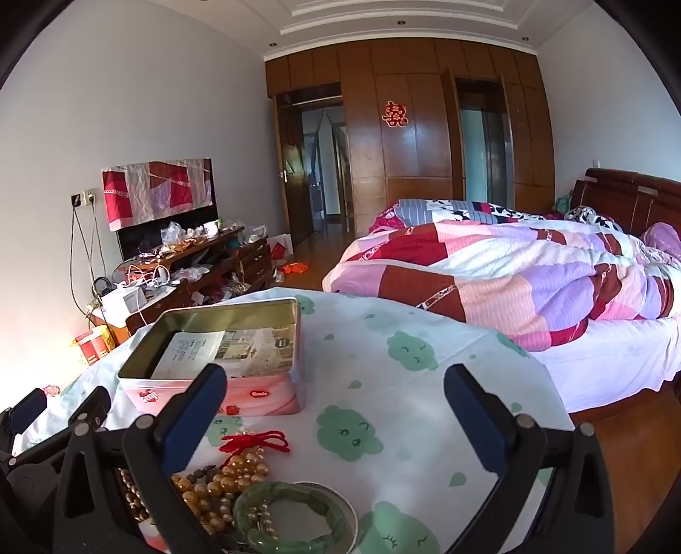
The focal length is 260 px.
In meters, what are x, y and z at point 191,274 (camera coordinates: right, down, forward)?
(-0.804, -0.097, 1.337)

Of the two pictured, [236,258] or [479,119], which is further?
[479,119]

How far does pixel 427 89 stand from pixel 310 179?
2.298 metres

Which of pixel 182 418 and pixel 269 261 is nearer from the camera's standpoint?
pixel 182 418

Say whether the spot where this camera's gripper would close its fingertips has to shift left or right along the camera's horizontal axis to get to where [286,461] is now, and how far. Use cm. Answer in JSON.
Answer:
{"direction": "left", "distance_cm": 3.6}

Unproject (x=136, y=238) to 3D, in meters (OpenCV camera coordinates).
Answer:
(-1.144, -0.309, 1.188)

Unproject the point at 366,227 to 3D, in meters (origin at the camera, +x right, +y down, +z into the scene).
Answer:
(0.418, -0.781, 3.114)

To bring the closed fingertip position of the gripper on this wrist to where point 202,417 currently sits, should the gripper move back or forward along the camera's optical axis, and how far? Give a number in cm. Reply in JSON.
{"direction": "back", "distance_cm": 5.2}

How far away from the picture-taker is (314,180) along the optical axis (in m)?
3.937

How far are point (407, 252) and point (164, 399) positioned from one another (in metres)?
0.731

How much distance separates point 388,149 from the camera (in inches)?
103.17

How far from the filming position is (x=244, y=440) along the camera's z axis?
0.169 meters

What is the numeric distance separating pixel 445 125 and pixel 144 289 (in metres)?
3.139

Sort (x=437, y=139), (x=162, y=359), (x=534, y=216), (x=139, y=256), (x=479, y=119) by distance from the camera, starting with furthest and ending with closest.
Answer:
(x=479, y=119) → (x=437, y=139) → (x=534, y=216) → (x=139, y=256) → (x=162, y=359)

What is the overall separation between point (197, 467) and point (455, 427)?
0.695ft

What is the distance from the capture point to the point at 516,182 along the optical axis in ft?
7.258

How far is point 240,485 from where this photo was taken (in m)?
0.132

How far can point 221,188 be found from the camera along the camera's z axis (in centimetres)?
206.5

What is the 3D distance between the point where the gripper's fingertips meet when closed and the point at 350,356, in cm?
15.8

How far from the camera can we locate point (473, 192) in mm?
3100

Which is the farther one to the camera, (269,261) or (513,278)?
(269,261)

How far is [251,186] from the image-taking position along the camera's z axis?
250.4cm

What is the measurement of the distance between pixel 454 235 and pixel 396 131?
2.435 meters

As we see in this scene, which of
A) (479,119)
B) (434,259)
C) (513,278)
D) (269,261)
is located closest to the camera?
(513,278)

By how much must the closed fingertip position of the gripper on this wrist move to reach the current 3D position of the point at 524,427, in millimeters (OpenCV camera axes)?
(57, 5, -74)

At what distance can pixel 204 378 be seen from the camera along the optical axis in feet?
0.283

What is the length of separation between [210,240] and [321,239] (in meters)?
2.320
